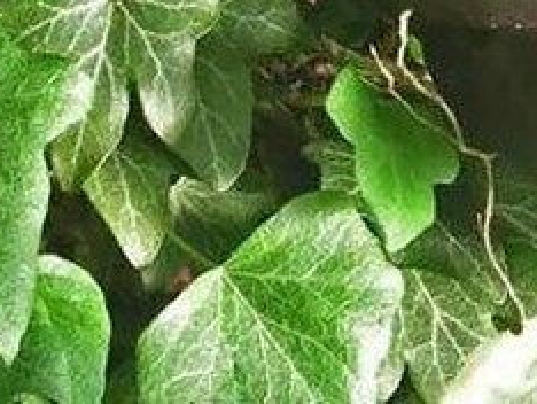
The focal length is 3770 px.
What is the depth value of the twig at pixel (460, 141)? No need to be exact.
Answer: about 38 inches
